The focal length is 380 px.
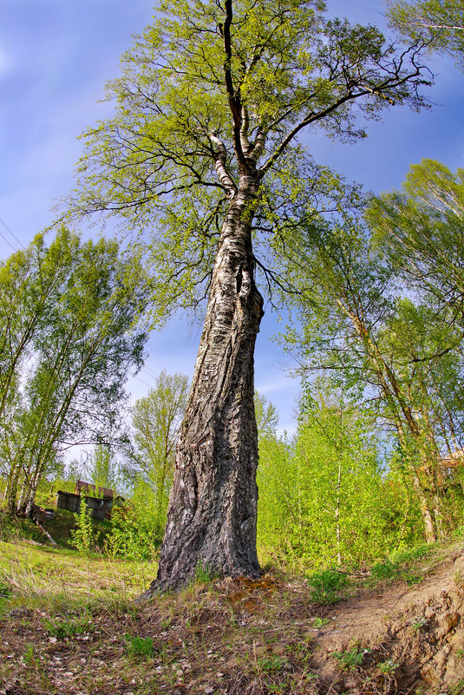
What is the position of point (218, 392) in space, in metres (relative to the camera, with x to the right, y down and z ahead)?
(-0.14, 0.45, 3.81)

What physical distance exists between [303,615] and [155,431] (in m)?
17.1

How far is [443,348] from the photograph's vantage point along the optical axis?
361 inches

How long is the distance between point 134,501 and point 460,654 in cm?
1333

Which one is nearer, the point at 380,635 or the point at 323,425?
the point at 380,635

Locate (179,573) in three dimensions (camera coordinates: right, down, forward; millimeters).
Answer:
(-422, 1835, 3070)

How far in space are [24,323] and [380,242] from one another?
13134mm

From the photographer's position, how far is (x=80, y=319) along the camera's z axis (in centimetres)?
1526

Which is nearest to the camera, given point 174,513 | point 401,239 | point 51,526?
point 174,513

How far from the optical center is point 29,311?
14.6 m

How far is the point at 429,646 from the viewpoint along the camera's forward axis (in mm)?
2035

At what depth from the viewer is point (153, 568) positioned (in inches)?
203

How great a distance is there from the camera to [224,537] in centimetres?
318

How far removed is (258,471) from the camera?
38.5 ft

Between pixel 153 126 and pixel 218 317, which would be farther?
pixel 153 126

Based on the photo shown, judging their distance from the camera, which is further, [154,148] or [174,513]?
[154,148]

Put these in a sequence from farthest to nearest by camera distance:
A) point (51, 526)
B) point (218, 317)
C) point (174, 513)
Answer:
point (51, 526) > point (218, 317) > point (174, 513)

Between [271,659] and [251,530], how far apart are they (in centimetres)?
134

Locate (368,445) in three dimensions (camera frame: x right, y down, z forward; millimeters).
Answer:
(2399, 1726, 6672)

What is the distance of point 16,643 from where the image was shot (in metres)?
2.28

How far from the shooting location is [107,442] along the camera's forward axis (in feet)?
49.9

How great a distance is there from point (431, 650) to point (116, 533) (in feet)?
29.4

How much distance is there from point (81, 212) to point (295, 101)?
4.00 m
